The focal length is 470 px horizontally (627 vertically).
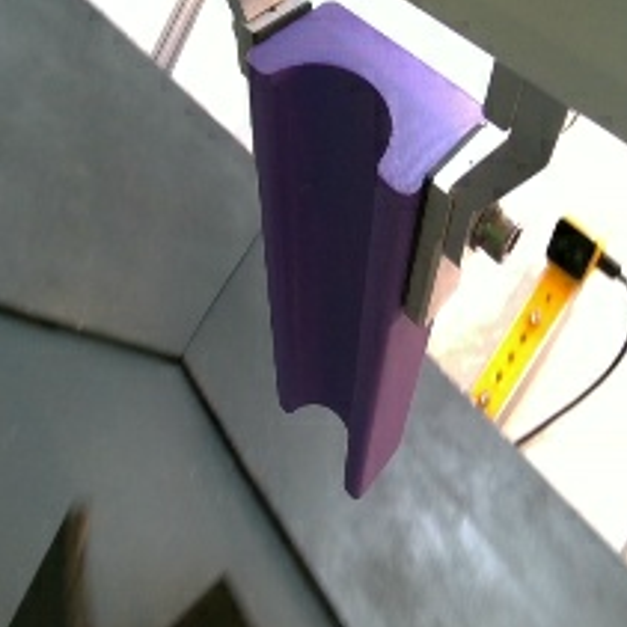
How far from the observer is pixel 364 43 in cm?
13.5

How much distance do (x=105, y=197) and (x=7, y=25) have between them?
10.9 centimetres

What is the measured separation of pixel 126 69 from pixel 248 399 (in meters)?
0.246

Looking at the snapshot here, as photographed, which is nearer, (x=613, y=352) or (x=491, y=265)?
(x=613, y=352)

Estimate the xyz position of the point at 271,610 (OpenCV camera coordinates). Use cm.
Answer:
(-2.7, 14.3, 29.8)

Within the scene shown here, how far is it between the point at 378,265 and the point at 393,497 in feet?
0.912

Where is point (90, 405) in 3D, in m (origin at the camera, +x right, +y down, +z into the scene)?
(-0.151, 0.047, 0.316)

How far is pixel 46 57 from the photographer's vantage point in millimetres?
349

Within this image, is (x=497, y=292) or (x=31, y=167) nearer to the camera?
(x=31, y=167)

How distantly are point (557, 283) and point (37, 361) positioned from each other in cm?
46.5

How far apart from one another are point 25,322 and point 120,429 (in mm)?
90

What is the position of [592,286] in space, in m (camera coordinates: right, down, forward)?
(0.299, -0.022, 0.491)

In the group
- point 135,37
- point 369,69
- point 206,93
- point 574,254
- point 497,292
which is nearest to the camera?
point 369,69

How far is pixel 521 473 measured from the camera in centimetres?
39.7

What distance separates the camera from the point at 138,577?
244 millimetres

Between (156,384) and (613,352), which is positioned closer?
(156,384)

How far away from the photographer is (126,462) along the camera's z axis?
11.90 inches

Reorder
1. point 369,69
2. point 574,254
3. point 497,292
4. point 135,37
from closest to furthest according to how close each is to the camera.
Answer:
1. point 369,69
2. point 574,254
3. point 497,292
4. point 135,37

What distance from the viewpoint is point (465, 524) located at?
36.7 centimetres

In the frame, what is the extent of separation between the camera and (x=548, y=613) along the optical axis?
1.095 ft

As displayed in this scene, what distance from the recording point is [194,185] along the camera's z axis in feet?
1.551

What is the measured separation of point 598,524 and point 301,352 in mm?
395

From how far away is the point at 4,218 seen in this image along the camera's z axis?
1.037 ft
